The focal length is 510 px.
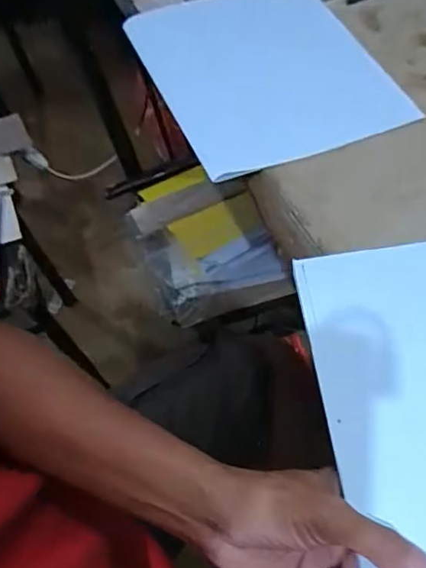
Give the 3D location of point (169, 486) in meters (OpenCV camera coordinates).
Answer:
(-0.028, 0.130, 0.312)

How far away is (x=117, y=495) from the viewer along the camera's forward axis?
324 mm

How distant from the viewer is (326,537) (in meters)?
0.259

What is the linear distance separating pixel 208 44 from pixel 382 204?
30.3cm

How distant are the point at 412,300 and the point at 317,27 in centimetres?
36.0

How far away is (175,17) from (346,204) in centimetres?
32.7

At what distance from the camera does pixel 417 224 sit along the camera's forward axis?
1.490ft

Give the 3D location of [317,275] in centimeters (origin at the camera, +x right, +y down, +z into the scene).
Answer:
(8.1, -0.1, 40.1)

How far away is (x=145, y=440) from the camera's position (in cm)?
33.4

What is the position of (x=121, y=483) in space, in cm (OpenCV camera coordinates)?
(-6.0, 13.3, 32.6)

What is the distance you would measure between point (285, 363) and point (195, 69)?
34.1 centimetres

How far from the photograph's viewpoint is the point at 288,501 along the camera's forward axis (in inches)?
10.80

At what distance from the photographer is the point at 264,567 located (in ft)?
0.948

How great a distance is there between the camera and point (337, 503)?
0.876 ft

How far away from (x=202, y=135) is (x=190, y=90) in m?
0.046

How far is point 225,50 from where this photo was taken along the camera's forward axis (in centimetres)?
65.5

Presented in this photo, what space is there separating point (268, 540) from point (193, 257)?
0.583m

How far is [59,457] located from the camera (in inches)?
13.69
